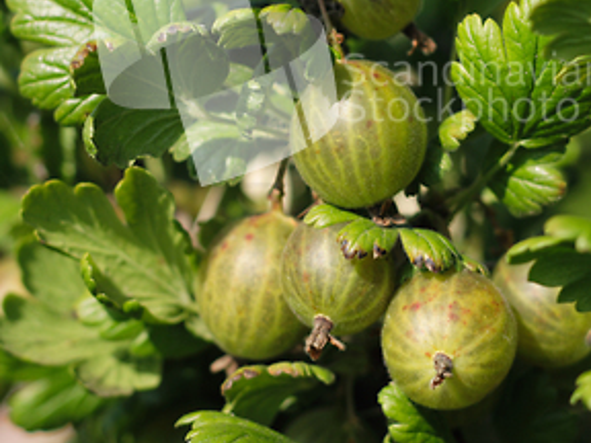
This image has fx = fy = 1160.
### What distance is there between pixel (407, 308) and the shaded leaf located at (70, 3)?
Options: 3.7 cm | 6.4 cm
6.4 cm

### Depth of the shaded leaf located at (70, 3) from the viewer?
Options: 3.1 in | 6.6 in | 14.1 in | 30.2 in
6.6 in

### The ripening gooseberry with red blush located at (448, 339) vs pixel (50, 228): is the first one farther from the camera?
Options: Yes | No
No

